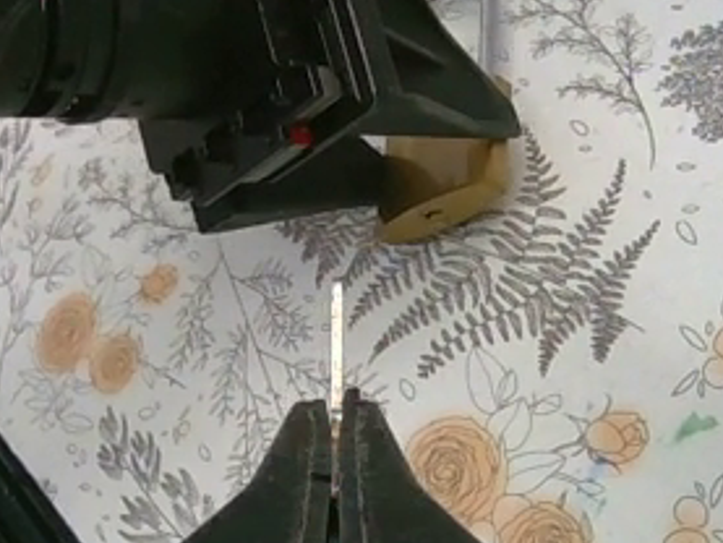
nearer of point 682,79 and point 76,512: Point 682,79.
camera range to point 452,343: 35.2 cm.
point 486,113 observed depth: 33.1 cm.
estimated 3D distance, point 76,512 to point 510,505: 19.3 cm.
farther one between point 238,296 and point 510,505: Point 238,296.
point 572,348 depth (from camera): 32.6 cm.
